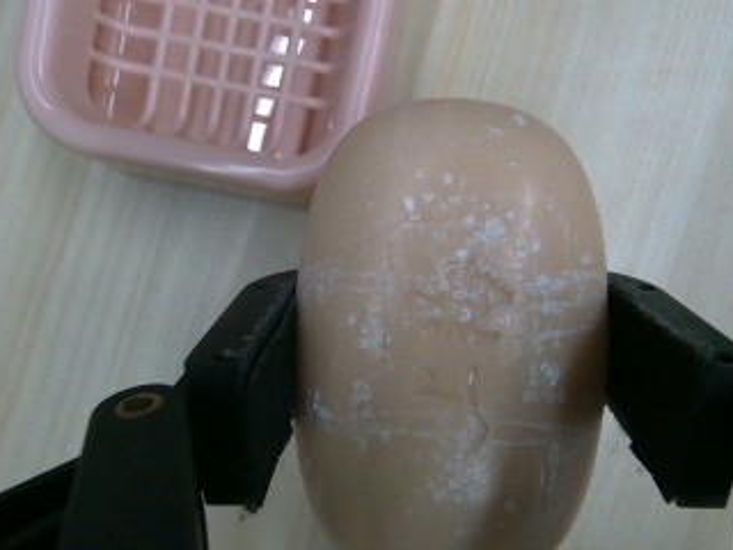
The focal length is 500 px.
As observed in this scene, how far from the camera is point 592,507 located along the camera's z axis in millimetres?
151

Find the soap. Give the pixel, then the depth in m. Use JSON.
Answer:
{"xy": [452, 333], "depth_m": 0.073}

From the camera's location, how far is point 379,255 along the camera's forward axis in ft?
0.25

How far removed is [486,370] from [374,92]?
0.252 ft

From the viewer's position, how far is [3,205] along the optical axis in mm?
157

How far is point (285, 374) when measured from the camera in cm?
8.3

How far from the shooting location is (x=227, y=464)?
0.07 m

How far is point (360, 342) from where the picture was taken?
0.08 metres

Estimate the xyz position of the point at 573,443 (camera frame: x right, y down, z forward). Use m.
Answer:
(0.033, 0.027, 0.077)

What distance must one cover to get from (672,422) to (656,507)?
107 mm

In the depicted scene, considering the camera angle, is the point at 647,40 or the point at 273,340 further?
the point at 647,40

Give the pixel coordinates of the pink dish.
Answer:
(202, 88)

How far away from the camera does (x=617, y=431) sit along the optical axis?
0.492ft

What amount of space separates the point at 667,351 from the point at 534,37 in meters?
0.11

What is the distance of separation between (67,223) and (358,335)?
12.2 cm

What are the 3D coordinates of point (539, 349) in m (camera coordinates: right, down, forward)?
(0.026, 0.011, 0.074)

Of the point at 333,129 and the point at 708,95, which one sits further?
the point at 708,95

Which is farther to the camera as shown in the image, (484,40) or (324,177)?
(484,40)

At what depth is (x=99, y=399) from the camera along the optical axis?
0.16m
